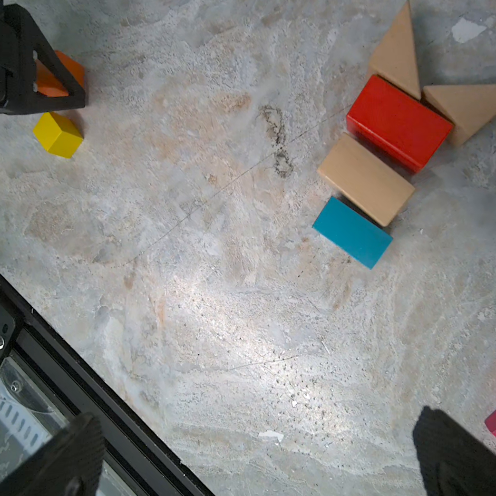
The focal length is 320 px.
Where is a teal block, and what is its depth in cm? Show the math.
Position in the image: (352, 230)
Edge pixels: (322, 210), (382, 254)
Span in the image = √((382 - 322)² + (254 - 210)²) = 74 px
Real span ≈ 5.0 cm
Depth = focal length · real span / span in the image = 320 · 5.0 / 74 = 21.6 cm
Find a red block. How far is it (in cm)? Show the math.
Position in the image: (399, 122)
Edge pixels: (357, 99), (435, 151)
Span in the image = √((435 - 357)² + (151 - 99)²) = 94 px
Real span ≈ 5.9 cm
Depth = focal length · real span / span in the image = 320 · 5.9 / 94 = 20.1 cm
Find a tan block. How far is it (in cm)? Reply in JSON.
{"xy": [366, 179], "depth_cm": 21.3}
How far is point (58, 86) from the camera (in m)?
0.274
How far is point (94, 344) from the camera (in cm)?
31.4
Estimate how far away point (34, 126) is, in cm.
31.7
